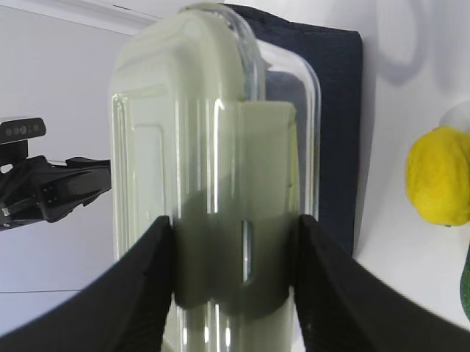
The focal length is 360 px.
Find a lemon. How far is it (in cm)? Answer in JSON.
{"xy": [440, 177], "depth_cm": 23.7}
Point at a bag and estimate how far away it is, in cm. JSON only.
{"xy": [338, 110], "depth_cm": 32.8}
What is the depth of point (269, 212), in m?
0.100
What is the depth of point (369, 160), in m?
0.349
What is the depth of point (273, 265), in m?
0.102
